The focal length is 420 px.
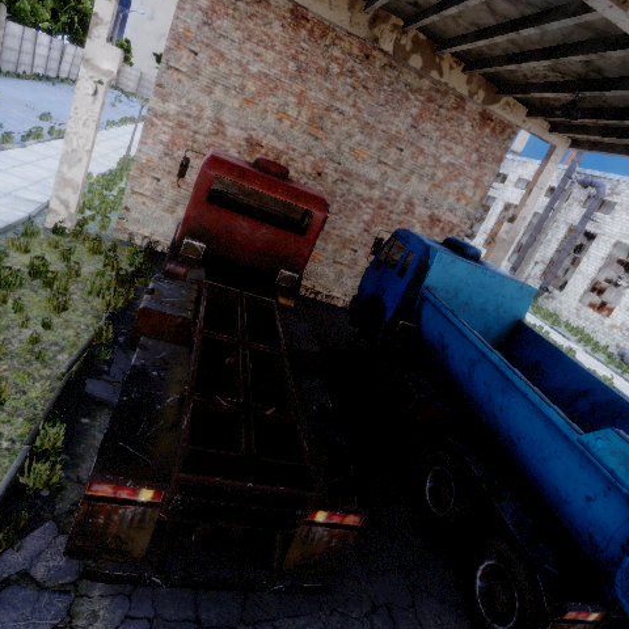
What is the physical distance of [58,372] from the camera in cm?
664

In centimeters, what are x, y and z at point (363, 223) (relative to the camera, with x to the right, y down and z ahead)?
(163, -304, 1343)

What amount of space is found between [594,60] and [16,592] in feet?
38.6

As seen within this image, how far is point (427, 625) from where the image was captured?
5.57 m

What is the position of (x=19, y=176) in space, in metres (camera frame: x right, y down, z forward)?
(-9.58, -4.56, 13.59)

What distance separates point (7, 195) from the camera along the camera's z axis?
1188 cm

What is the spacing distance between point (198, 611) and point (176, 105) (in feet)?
36.2

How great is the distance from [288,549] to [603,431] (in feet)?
11.9

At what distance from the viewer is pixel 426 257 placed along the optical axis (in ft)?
29.9

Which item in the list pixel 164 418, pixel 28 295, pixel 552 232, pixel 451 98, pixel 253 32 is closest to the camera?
pixel 164 418

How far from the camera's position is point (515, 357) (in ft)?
30.3

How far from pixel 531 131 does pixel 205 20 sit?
32.4ft

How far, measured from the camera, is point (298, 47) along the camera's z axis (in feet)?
35.4

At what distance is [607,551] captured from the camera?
468 centimetres

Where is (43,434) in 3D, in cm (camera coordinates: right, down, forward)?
(-332, 144, 545)

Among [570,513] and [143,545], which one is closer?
[143,545]

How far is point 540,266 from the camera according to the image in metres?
35.0

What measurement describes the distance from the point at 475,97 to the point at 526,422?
9772 millimetres

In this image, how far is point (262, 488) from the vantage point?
4.23m

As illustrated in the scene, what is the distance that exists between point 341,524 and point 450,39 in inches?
439

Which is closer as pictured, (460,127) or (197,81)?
(197,81)

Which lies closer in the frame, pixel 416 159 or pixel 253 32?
pixel 253 32

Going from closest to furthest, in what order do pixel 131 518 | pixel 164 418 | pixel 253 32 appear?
pixel 131 518 → pixel 164 418 → pixel 253 32
